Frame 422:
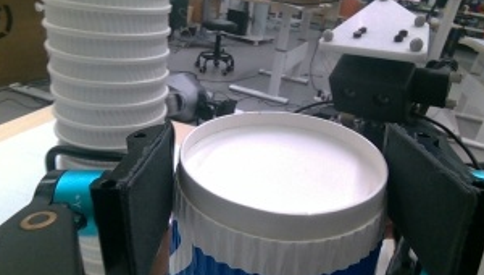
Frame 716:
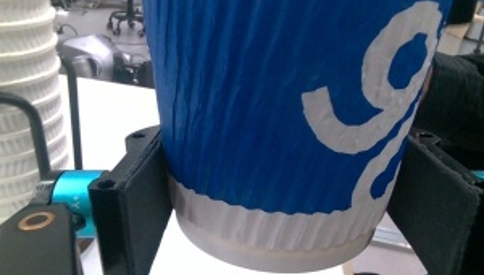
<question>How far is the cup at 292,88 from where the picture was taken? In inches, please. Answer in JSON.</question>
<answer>{"result_in": 2.5}</answer>
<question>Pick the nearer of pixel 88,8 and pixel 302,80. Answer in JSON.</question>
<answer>{"result": "pixel 302,80"}</answer>
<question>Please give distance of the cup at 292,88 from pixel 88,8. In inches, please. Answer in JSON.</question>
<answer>{"result_in": 157.7}</answer>
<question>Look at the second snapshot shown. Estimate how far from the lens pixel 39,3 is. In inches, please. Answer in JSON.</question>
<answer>{"result_in": 7.4}</answer>
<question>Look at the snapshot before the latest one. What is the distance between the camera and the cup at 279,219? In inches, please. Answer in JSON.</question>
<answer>{"result_in": 3.0}</answer>
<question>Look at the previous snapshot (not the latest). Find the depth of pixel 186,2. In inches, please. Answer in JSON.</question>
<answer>{"result_in": 170.1}</answer>
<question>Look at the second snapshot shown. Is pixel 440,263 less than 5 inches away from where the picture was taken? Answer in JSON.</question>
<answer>{"result": true}</answer>
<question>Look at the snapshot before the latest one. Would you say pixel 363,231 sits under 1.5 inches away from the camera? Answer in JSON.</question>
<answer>{"result": false}</answer>
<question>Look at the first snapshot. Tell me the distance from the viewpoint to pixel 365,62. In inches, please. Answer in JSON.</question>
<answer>{"result_in": 7.2}</answer>
